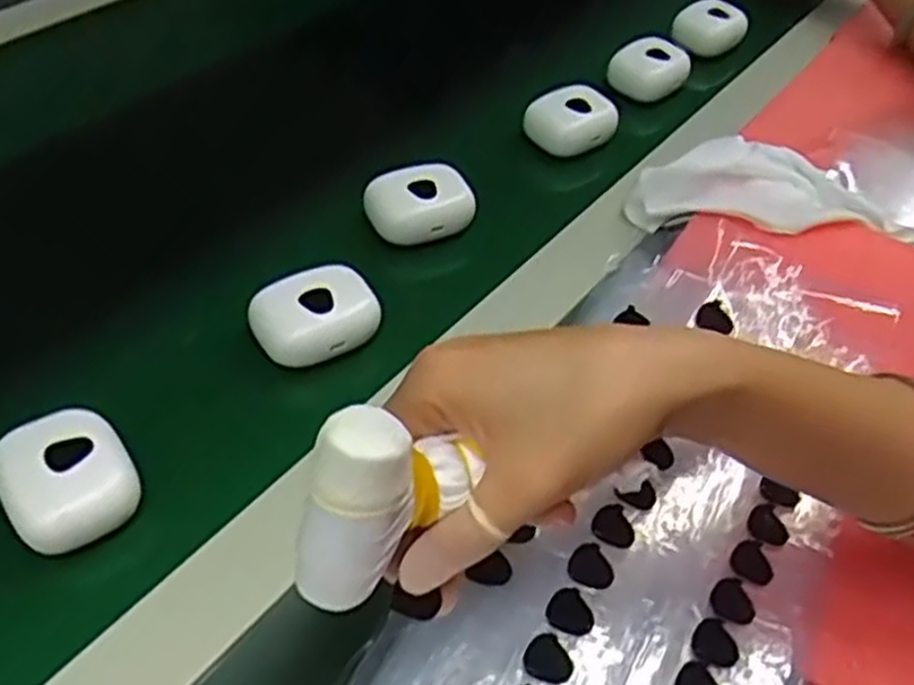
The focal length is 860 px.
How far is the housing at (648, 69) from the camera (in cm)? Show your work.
Edge pixels: (606, 70), (691, 70)
Actual span: about 5.9 cm
Apparent span = 691 - 606 = 85 px
Depth = focal length * actual span / apparent span = 860 * 5.9 / 85 = 59.7 cm
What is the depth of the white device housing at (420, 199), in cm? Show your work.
Edge pixels: (363, 204), (476, 204)
Actual span: about 6.4 cm
Apparent span = 476 - 363 = 113 px
Depth = focal length * actual span / apparent span = 860 * 6.4 / 113 = 48.7 cm
